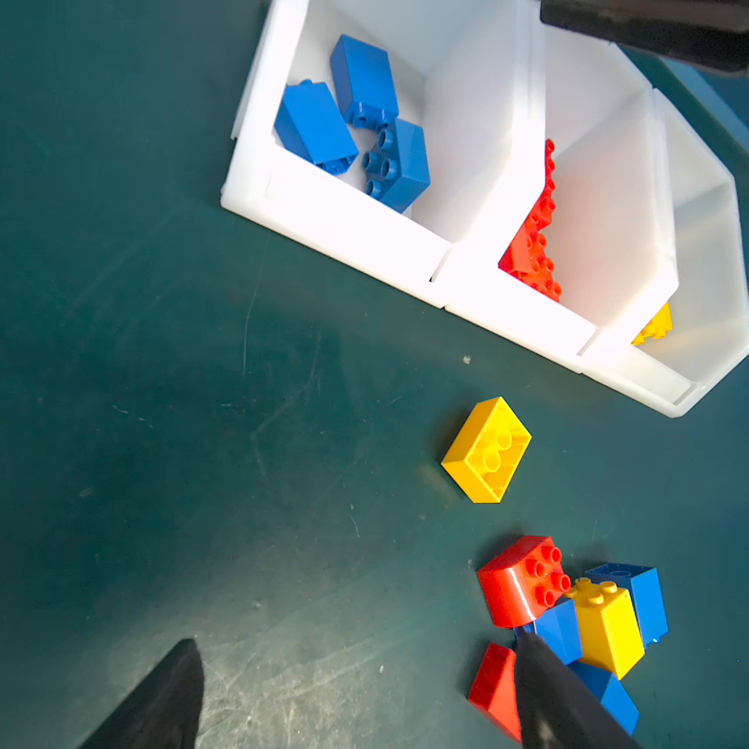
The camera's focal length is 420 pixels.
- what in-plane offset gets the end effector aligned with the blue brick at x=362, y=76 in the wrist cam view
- right 0.2 inches; up 5.2 inches
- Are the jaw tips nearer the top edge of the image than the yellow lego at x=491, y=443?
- no
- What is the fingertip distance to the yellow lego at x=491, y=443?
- 6.2 inches
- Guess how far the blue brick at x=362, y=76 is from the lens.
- 9.0 inches
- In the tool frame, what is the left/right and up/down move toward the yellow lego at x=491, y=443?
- right 3.0 inches; down 1.4 inches
